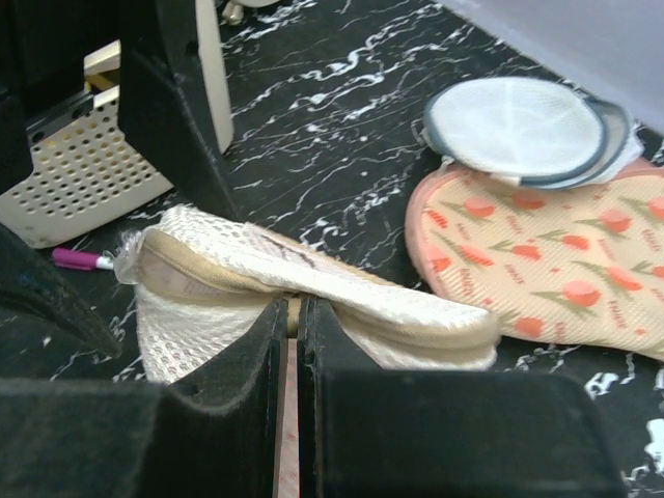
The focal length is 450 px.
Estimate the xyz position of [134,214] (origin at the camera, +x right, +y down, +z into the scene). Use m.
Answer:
(-0.185, -0.033, 0.416)

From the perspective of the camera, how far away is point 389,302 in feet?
0.487

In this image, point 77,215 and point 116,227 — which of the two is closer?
point 77,215

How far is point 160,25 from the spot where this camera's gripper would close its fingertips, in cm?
10.6

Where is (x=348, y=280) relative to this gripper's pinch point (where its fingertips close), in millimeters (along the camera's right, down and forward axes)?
(17, -8, 2)

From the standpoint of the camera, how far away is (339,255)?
1.304ft

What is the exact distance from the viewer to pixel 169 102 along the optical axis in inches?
6.82

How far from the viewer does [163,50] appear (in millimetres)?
158

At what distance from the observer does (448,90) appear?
0.457 meters

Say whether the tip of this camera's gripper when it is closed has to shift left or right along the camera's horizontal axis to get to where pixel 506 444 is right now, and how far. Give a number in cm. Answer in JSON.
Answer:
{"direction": "right", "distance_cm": 2.4}

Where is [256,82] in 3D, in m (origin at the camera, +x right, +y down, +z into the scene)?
(-0.088, -0.194, 0.522)

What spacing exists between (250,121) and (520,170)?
0.911 feet

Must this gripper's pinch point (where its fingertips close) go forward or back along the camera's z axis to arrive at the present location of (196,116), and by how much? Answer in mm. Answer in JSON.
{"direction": "forward", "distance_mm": 29}

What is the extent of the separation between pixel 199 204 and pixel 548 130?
0.352 m

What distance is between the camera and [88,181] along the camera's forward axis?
35.4 cm

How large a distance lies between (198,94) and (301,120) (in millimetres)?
322

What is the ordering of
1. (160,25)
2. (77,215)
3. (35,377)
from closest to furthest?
1. (160,25)
2. (35,377)
3. (77,215)

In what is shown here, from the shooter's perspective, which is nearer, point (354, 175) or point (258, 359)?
point (258, 359)

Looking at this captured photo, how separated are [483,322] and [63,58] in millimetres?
172

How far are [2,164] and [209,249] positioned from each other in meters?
0.088

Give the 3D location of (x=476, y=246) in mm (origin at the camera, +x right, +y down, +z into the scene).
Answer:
(117, -2, 368)

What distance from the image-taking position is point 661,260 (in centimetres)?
38.0

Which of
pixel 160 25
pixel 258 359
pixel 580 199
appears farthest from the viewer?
pixel 580 199

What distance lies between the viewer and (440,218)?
37.9cm

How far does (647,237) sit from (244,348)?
0.414 m

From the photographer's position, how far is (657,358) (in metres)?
0.335

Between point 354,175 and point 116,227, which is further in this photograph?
point 354,175
